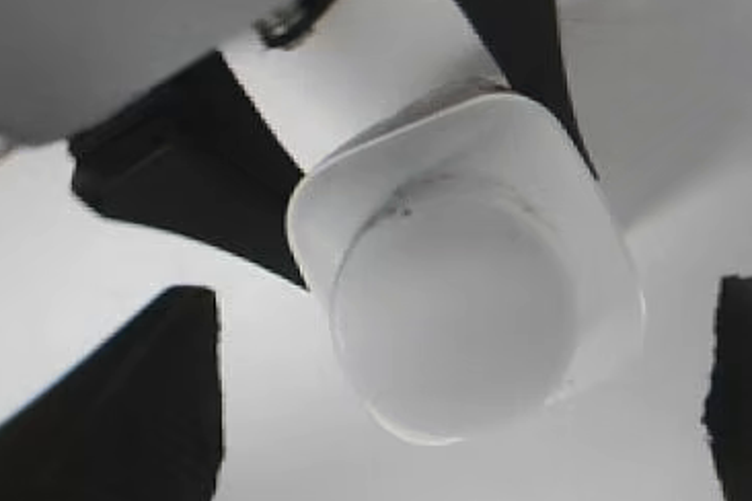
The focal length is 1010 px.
What advance is still needed to bring the fingertips level with the cap @ (x=448, y=317), in cm? Tell me briefly. Answer: The cap @ (x=448, y=317): 3.3 centimeters.
Relative to my fingertips, how far to the side is the cap @ (x=448, y=317), in cm? Tell me briefly. Answer: Best guess: 0.3 centimeters left.
